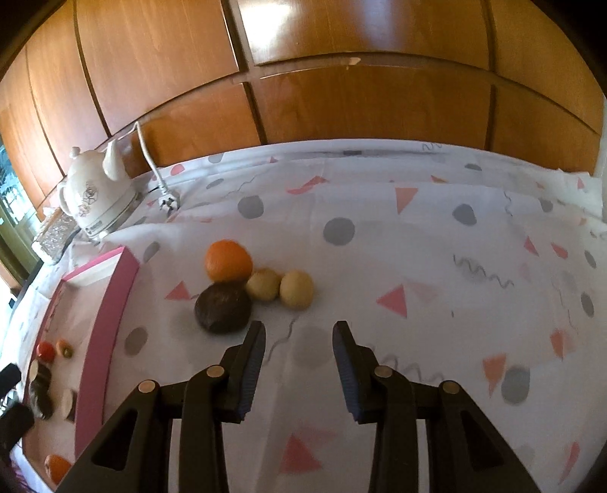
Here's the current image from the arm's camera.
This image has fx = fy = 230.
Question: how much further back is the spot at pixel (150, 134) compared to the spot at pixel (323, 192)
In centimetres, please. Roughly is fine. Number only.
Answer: 12

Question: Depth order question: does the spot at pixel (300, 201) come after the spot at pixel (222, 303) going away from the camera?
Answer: Yes

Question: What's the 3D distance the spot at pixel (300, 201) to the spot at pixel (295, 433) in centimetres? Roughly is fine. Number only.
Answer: 20

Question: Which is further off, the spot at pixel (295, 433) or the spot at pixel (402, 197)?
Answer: spot at pixel (402, 197)

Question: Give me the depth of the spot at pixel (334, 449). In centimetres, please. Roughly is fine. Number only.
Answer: 10

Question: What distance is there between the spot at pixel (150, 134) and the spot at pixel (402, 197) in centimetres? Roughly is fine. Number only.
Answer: 47

